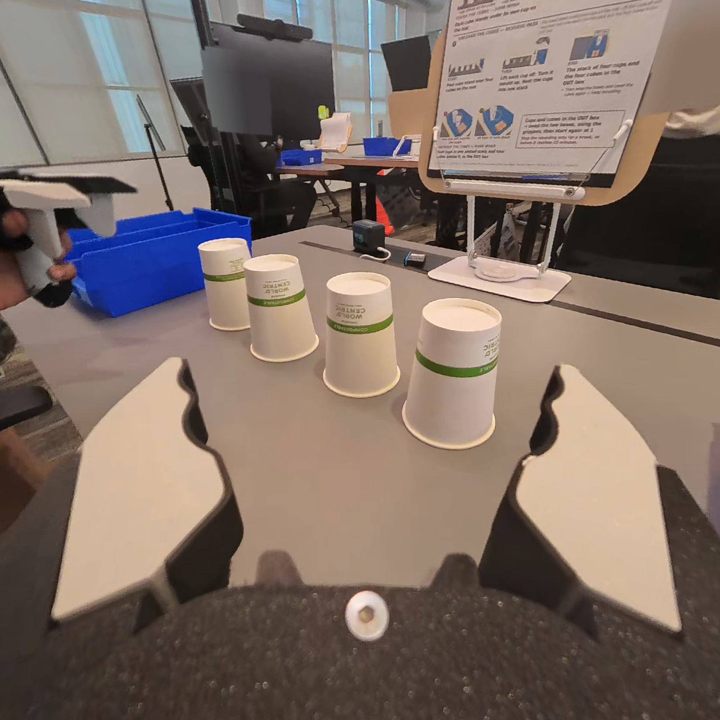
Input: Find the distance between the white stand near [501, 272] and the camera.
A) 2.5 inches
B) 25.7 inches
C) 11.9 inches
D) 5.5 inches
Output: B
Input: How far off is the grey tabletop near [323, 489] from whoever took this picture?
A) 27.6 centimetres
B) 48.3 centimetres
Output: A
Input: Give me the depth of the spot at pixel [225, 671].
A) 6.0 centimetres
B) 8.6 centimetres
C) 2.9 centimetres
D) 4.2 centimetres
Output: D
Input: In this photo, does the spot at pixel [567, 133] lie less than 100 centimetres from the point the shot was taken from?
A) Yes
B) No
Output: A
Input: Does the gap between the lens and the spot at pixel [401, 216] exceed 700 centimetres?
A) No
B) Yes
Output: A
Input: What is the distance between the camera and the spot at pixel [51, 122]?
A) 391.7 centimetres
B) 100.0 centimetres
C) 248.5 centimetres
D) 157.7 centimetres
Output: A
